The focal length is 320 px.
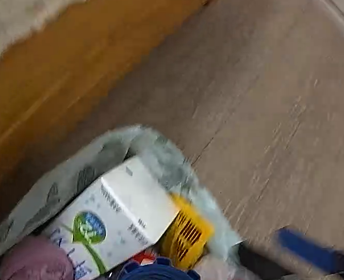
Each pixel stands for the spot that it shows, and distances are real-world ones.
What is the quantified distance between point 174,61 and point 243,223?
0.355 m

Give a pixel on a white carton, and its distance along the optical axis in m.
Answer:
(124, 208), 0.278 m

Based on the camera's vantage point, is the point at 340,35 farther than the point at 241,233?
Yes

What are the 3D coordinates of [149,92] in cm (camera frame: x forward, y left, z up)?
(61.0, 4.1, 9.1)

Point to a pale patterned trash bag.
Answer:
(4, 234)

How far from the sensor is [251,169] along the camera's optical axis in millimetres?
650

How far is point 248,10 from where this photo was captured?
840 millimetres

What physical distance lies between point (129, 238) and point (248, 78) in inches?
22.06

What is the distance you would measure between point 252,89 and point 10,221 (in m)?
0.623

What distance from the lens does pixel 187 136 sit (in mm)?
612

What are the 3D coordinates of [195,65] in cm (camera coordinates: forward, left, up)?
(68.2, -5.5, 16.2)

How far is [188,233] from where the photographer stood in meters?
0.333

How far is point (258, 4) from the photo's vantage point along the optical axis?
875 millimetres

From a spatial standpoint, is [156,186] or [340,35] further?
[340,35]

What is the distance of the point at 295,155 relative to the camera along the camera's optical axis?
719 mm

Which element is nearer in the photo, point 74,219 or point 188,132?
point 74,219

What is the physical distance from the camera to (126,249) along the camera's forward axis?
282 millimetres

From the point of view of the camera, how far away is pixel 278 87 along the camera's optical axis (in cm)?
77.0

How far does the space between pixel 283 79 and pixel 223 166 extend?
332 millimetres
